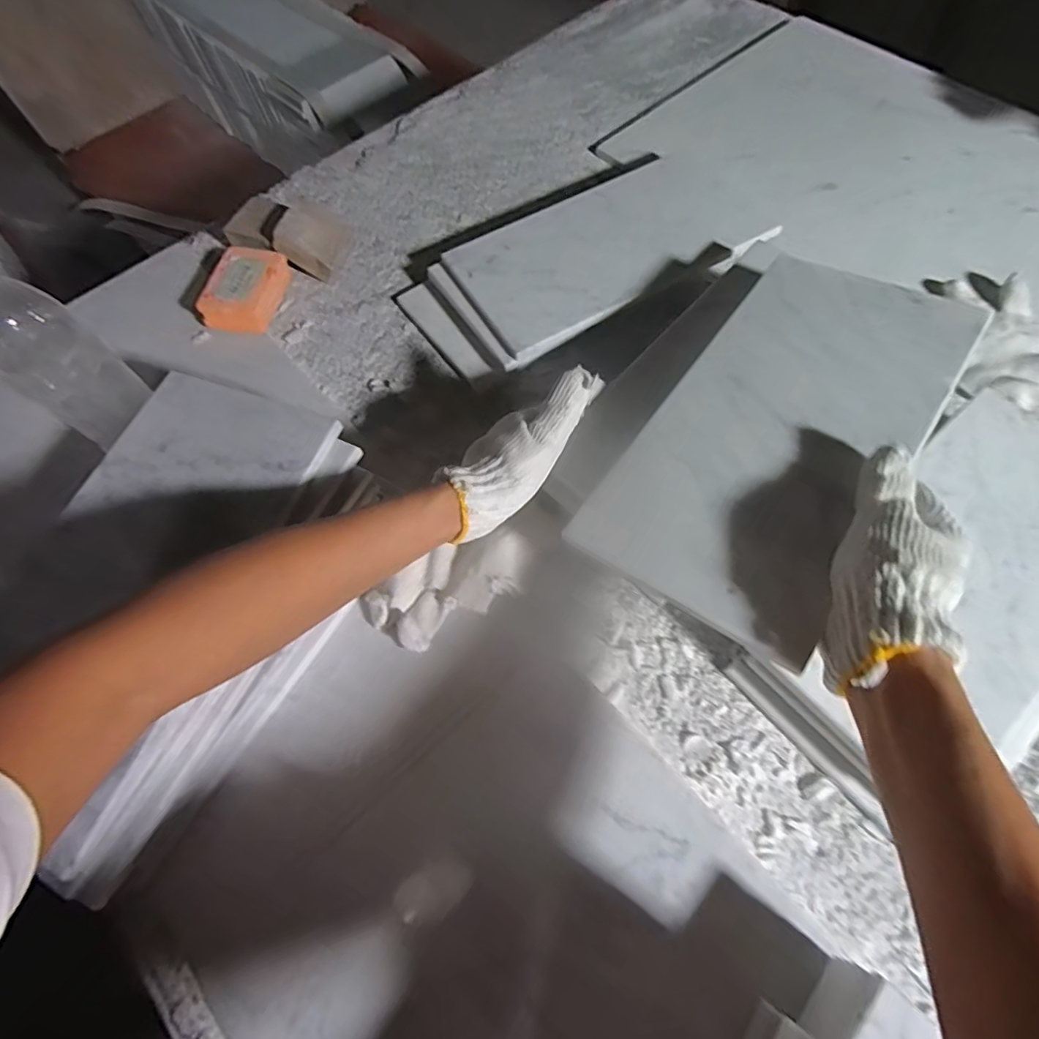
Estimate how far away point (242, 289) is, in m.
0.551
